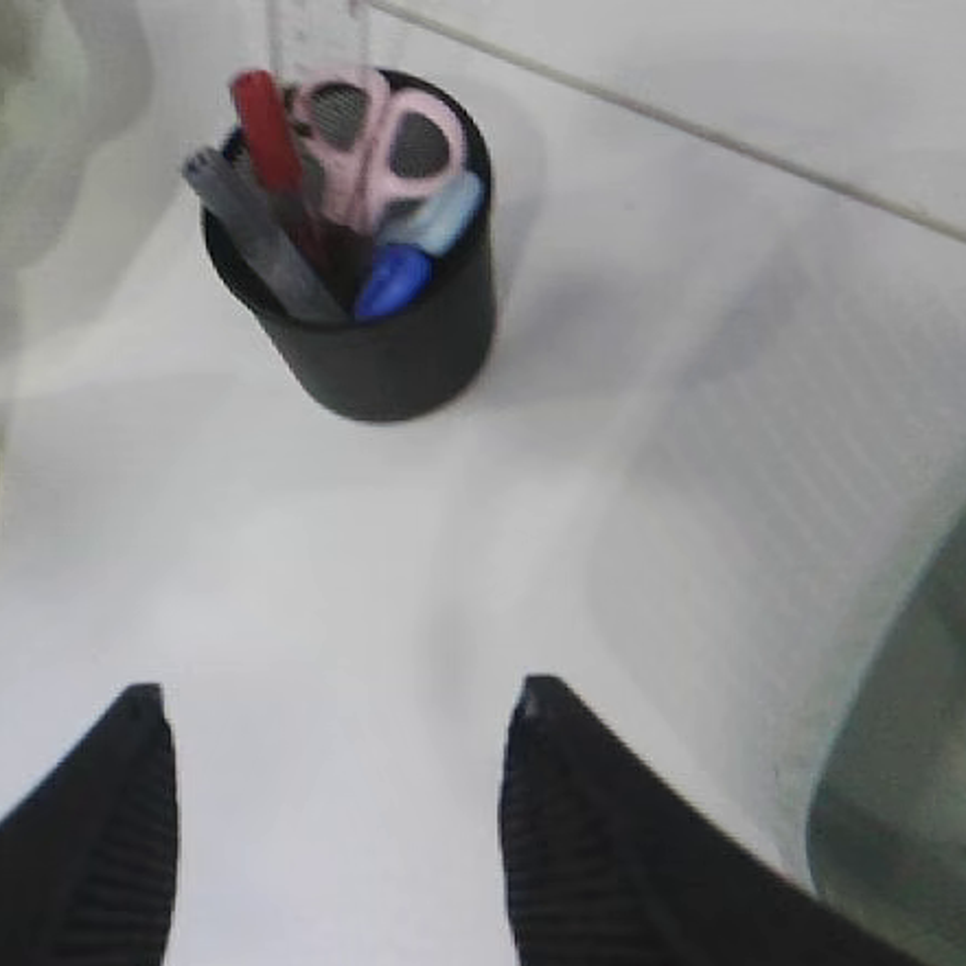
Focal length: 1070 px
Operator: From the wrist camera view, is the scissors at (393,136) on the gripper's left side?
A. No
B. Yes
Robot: A
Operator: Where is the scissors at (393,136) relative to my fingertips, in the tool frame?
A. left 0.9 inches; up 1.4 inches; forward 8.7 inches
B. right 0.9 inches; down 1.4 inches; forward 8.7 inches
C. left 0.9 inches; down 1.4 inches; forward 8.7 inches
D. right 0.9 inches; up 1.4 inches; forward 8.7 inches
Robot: D
